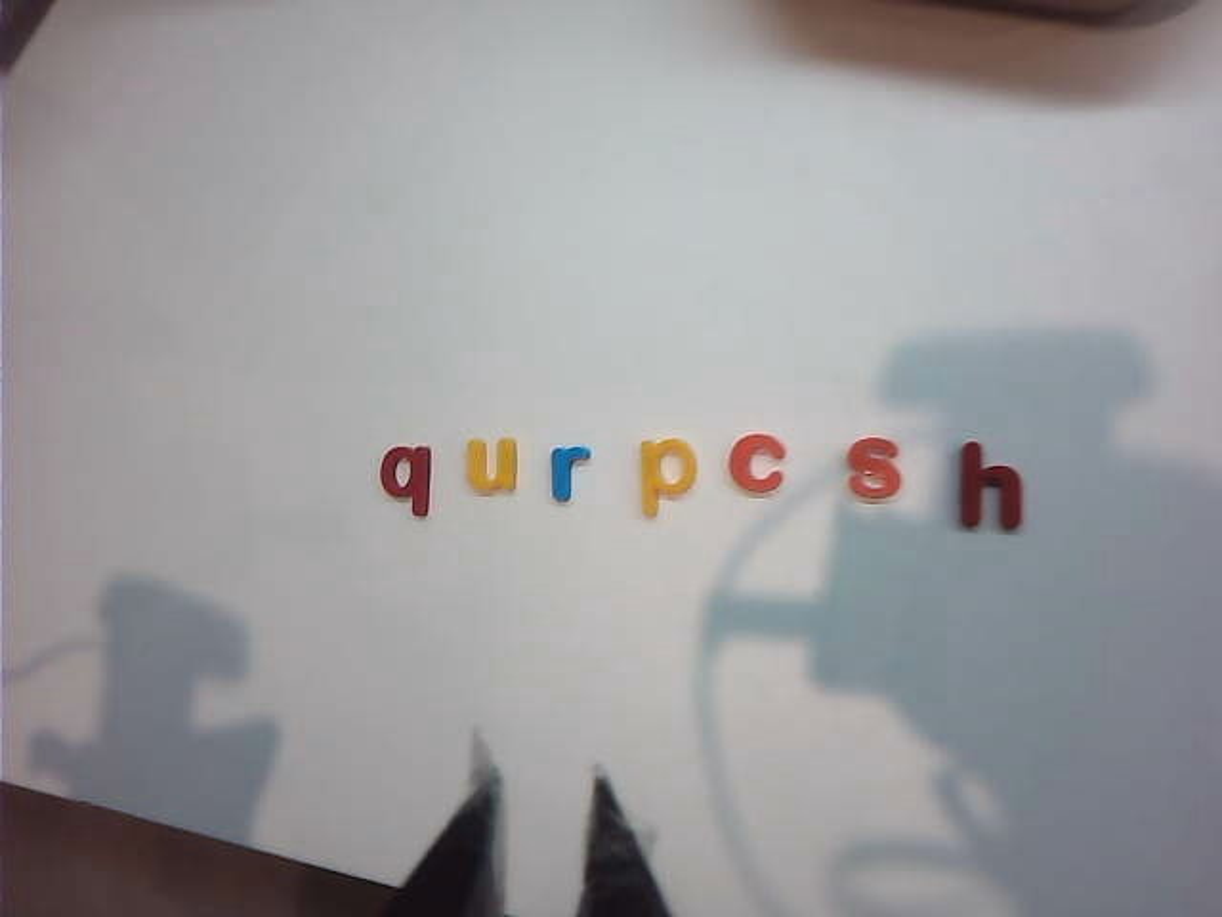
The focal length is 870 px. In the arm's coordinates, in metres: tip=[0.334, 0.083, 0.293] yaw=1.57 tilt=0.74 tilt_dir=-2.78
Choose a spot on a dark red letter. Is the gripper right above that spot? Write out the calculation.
Dark red letter: at (974, 476)
Where the gripper would land: (808, 640)
Error right in the picture ≈ 0.062 m
Error up in the picture ≈ 0.064 m
Picture right, in the arm's axes = (cos(yaw), sin(yaw)) = (cos(1.57), sin(1.57)) = (0.001, 1.000)
Picture up, in the arm's axes = (-sin(yaw), cos(yaw)) = (-1.000, 0.001)
Move = error right · picture right + error up · picture up = 0.062 · (0.001, 1.000) + 0.064 · (-1.000, 0.001) = (-0.064, 0.062) m
New position = tip + move = (0.334, 0.083) + (-0.064, 0.062) = (0.270, 0.145) m
Distance to move = √((-0.064)² + 0.062²) = 0.089 m
Lined up (within 0.02 m)? 0.089 ≥ 0.02, so no
